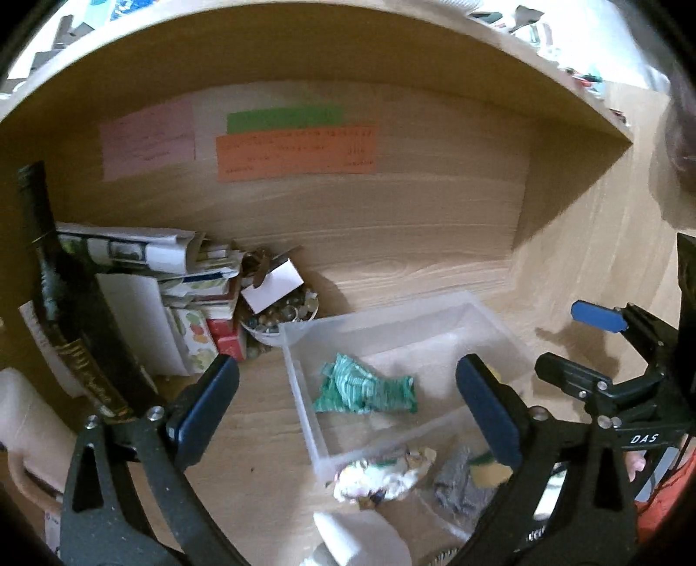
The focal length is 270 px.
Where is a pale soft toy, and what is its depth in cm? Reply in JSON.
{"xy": [384, 474], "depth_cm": 15.9}
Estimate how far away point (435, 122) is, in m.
0.291
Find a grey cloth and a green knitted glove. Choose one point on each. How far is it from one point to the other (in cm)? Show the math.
Grey cloth: at (455, 483), depth: about 17.8 cm
Green knitted glove: at (364, 390), depth: about 25.9 cm
Offset across the image: about 10.5 cm
Depth offset = 25.9 - 17.8 = 8.1 cm
Distance = sqrt(offset across the image^2 + depth offset^2) = sqrt(10.5^2 + 8.1^2) = 13.3 cm
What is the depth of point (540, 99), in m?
0.166
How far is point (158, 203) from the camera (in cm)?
27.6
